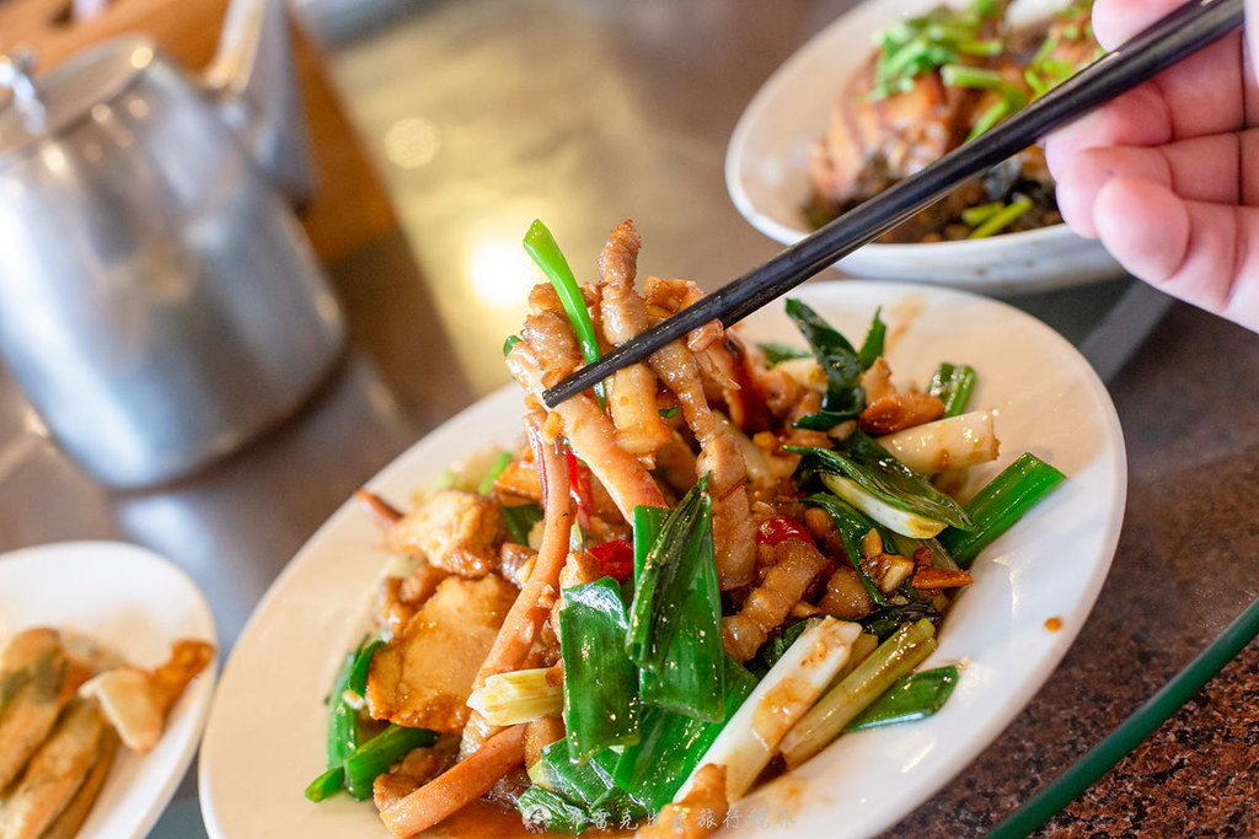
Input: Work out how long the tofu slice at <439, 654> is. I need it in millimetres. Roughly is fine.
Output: around 45 millimetres
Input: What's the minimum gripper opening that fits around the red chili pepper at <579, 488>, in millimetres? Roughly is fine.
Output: around 5 millimetres
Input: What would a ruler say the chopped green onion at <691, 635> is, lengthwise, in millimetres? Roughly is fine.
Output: around 45 millimetres
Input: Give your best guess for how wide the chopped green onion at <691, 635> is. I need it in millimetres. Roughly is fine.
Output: around 18 millimetres
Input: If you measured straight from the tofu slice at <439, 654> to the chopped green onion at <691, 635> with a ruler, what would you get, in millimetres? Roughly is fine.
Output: around 83 millimetres
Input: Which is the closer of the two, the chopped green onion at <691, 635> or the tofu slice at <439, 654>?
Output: the chopped green onion
